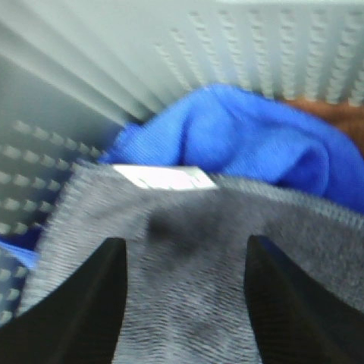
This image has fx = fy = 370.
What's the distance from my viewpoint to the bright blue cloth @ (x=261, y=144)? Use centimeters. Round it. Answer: Its depth is about 16 cm.
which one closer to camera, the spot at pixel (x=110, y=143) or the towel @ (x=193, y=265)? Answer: That's the towel @ (x=193, y=265).
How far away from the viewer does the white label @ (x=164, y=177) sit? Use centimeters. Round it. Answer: It's about 15 cm away.
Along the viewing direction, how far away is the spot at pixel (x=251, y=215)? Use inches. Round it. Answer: The spot at pixel (x=251, y=215) sits about 6 in away.
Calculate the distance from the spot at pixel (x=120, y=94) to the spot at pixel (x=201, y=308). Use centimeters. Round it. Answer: Around 11 cm.
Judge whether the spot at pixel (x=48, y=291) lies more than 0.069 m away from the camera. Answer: Yes
